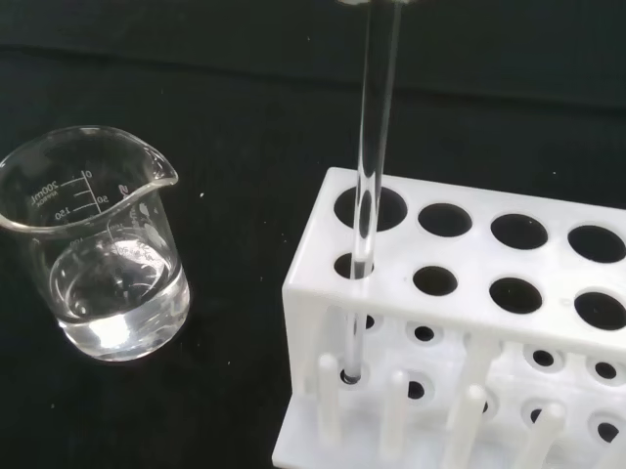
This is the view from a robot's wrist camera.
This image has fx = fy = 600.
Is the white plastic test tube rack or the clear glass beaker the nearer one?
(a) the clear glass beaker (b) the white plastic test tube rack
b

